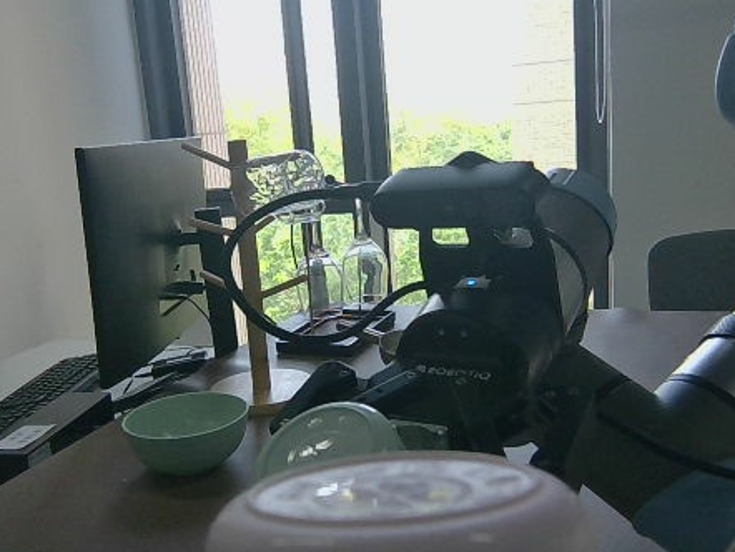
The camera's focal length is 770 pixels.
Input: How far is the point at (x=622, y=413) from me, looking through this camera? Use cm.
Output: 48.4 cm
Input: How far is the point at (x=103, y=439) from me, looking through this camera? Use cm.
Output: 92.5 cm
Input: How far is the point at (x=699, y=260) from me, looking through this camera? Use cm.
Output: 183.8 cm
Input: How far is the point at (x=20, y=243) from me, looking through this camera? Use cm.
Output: 249.8 cm
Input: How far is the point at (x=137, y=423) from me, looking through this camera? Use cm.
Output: 84.3 cm
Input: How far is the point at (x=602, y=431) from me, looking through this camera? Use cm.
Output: 48.3 cm
